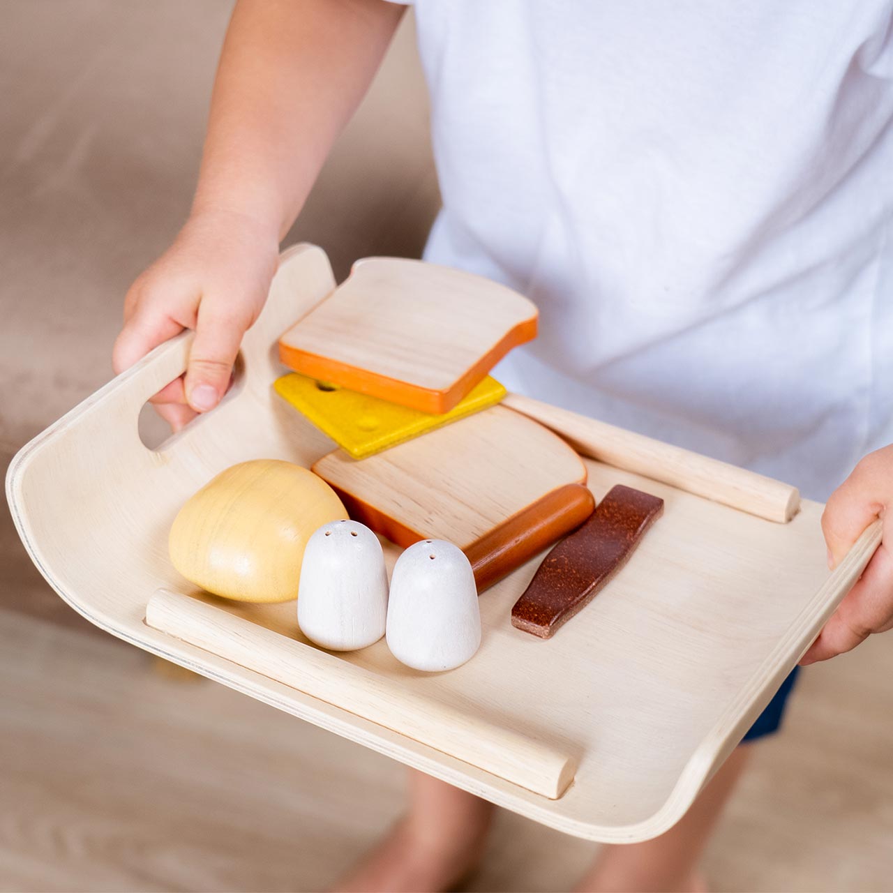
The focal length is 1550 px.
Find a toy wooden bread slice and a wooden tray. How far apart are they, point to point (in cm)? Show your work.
Toy wooden bread slice: pixel (469, 490), depth ≈ 63.6 cm
Wooden tray: pixel (520, 683), depth ≈ 56.2 cm
Gap in the image plane ≈ 7.0 cm
Depth gap = 63.6 - 56.2 = 7.4 cm
Straight-line distance = sqrt(gap in the image plane^2 + depth gap^2) = sqrt(7.0^2 + 7.4^2) = 10.2 cm
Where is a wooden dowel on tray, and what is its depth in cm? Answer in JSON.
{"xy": [363, 693], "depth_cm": 53.6}
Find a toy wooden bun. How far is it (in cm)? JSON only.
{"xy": [252, 529], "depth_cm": 59.2}
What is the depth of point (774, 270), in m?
0.718
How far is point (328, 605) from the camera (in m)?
0.567
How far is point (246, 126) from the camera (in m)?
0.736
